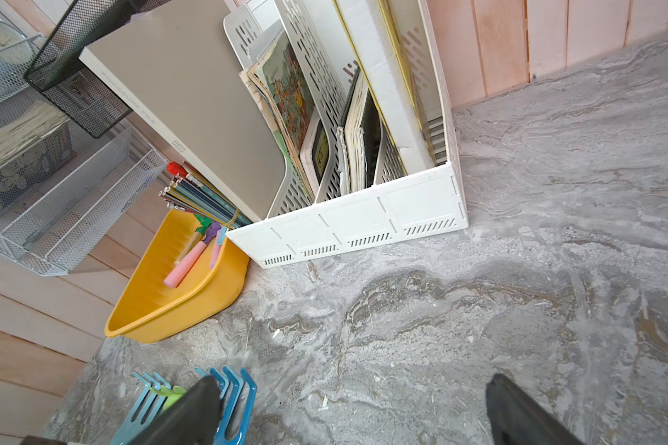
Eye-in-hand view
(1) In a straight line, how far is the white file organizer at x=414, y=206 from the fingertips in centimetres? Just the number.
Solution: 24.6
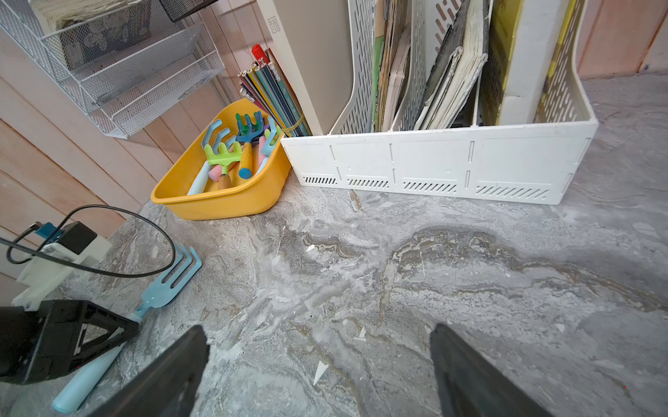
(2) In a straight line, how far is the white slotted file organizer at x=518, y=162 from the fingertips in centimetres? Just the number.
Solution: 25.7
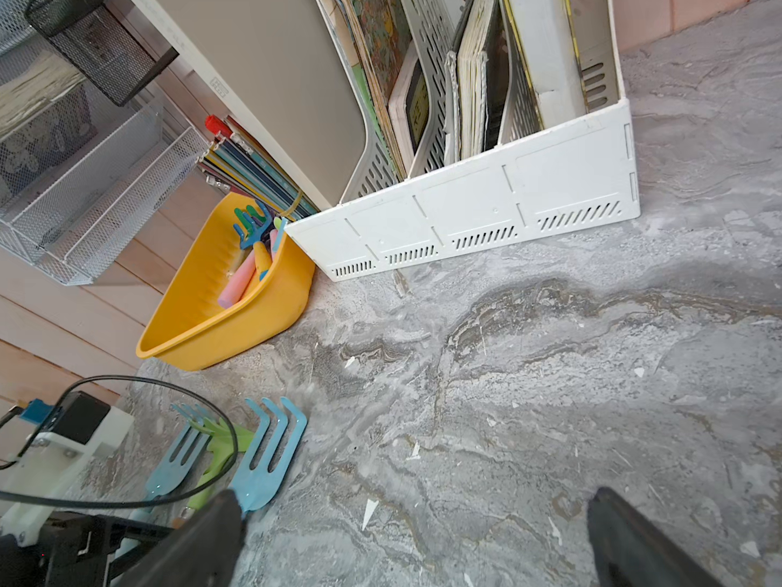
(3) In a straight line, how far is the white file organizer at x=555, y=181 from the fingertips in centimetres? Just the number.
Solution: 25.1
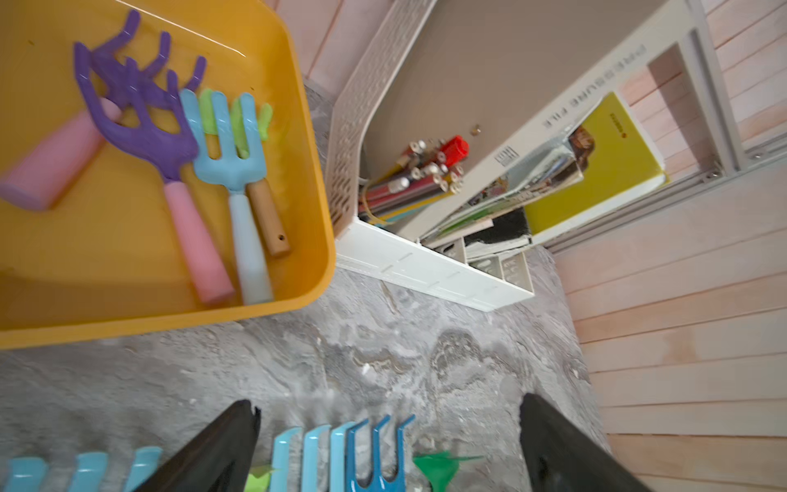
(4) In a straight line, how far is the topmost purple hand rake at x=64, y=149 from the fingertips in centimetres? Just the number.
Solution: 29.1
